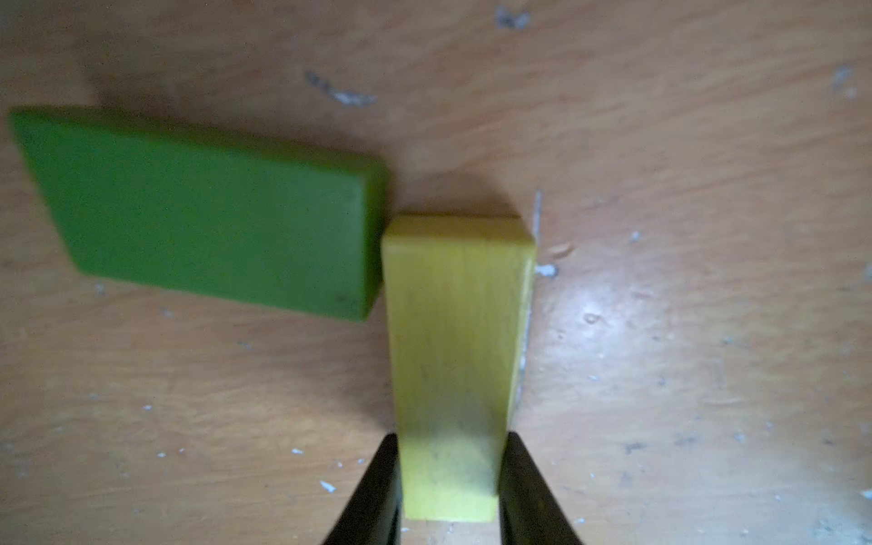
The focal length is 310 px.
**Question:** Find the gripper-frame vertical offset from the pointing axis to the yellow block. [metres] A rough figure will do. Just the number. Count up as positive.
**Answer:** 0.02

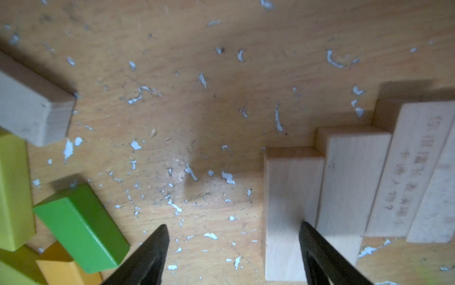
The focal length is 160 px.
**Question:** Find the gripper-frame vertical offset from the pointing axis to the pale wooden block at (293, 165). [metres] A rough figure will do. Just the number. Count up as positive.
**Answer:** 0.04

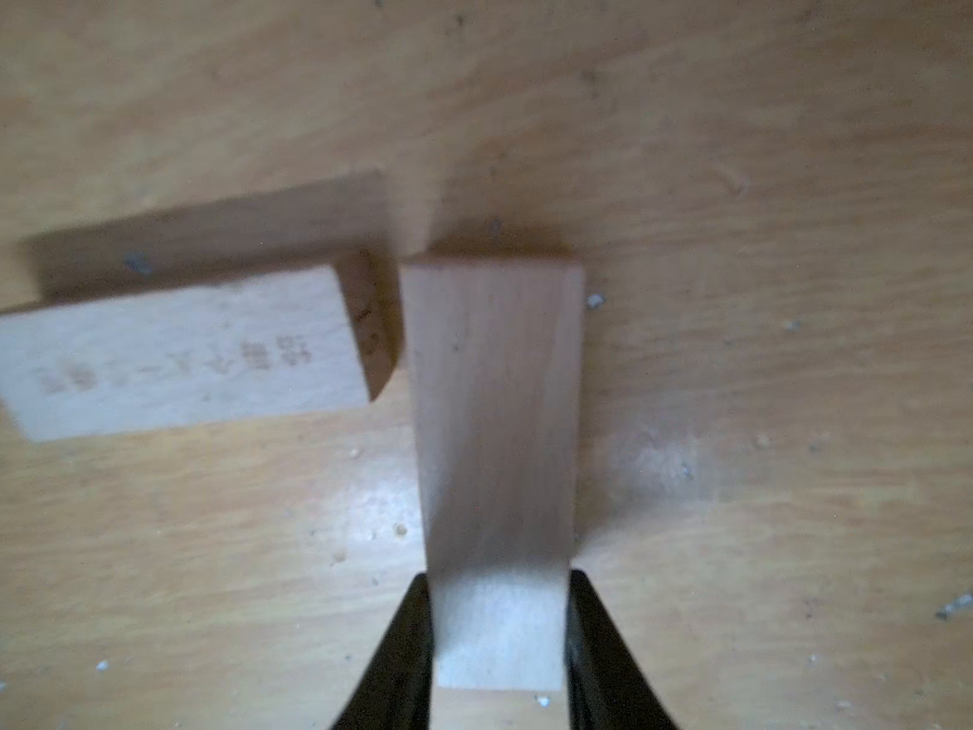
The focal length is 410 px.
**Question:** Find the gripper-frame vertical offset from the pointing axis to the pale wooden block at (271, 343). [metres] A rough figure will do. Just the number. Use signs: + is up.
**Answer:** 0.06

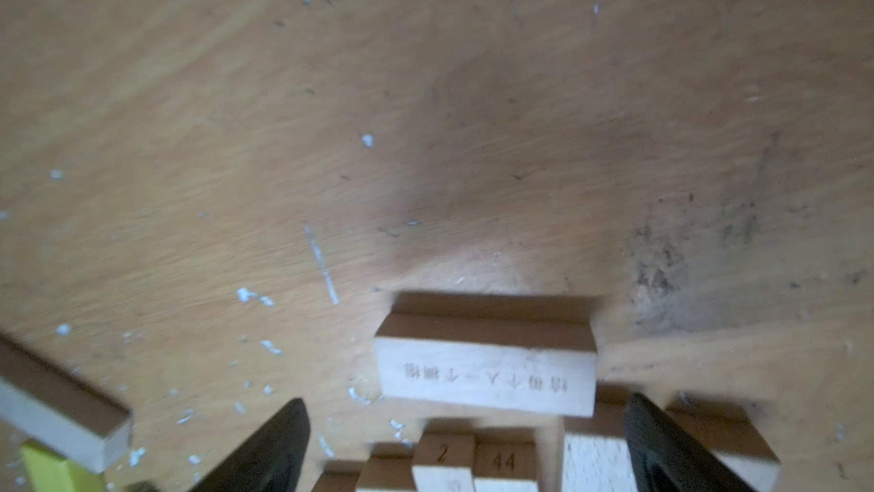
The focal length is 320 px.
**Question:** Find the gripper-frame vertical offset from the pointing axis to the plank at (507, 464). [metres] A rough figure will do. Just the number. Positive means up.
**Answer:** -0.04

